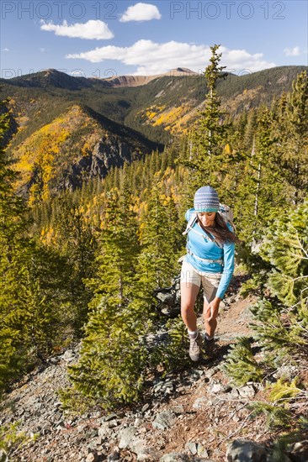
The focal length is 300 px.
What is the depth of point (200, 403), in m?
5.439
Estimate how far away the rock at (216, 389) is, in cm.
550.8
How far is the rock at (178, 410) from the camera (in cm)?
557.4
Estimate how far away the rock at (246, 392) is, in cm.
498.4
